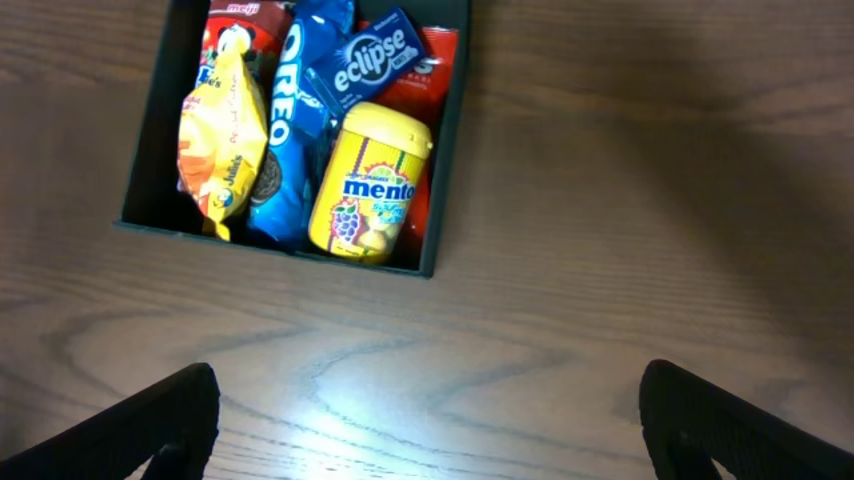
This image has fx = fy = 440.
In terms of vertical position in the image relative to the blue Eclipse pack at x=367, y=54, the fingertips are further down.
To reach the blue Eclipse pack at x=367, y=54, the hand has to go left.
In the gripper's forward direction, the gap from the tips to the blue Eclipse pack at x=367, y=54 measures 26.8 cm.
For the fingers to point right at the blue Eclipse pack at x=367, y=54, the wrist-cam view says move up.
